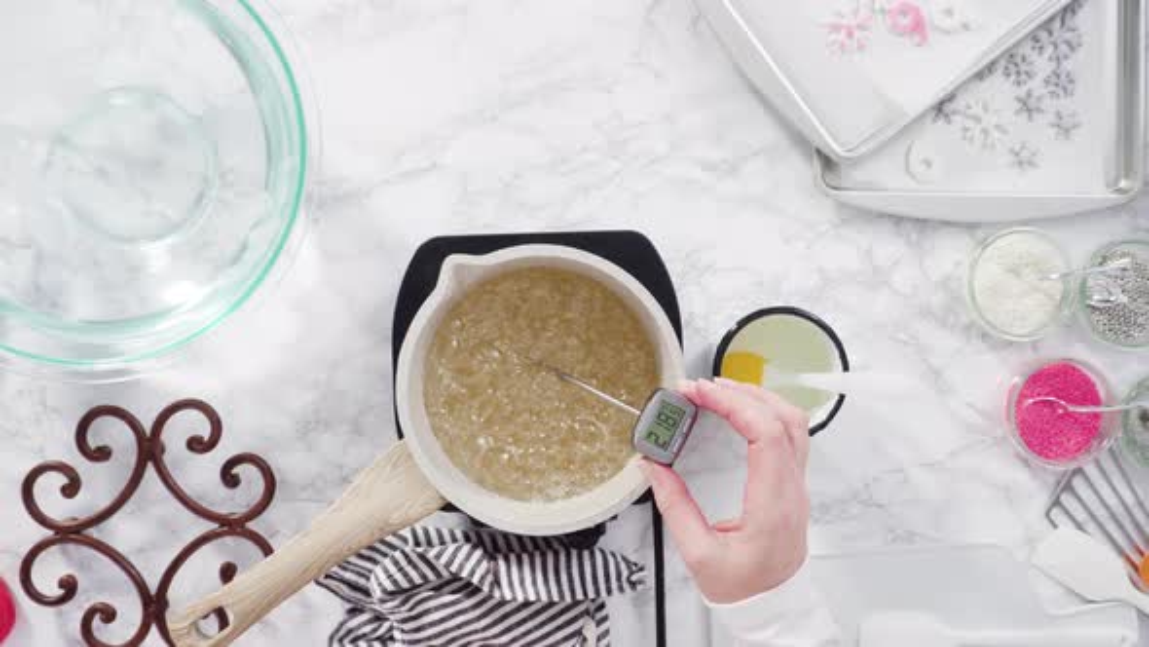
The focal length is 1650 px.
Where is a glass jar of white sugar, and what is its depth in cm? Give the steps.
Location: (1019, 285)
Edges: (1017, 228), (1023, 340)
Size in the image = sqrt((1023 - 1017)**2 + (340 - 228)**2) = 112 px
Actual size ~ 6.3 cm
Distance = focal length * actual size / size in the image = 1650 * 6.3 / 112 = 92.8 cm
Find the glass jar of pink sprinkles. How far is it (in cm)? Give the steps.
Location: (1056, 419)
Edges: (1037, 367), (1085, 462)
Size in the image = sqrt((1085 - 1037)**2 + (462 - 367)**2) = 106 px
Actual size ~ 6.1 cm
Distance = focal length * actual size / size in the image = 1650 * 6.1 / 106 = 95.0 cm
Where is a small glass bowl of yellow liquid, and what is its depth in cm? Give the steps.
Location: (785, 359)
Edges: (731, 328), (844, 396)
Size in the image = sqrt((844 - 731)**2 + (396 - 328)**2) = 132 px
Actual size ~ 7.3 cm
Distance = focal length * actual size / size in the image = 1650 * 7.3 / 132 = 91.2 cm
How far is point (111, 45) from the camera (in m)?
0.875
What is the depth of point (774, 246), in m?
0.934
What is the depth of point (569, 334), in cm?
84.7
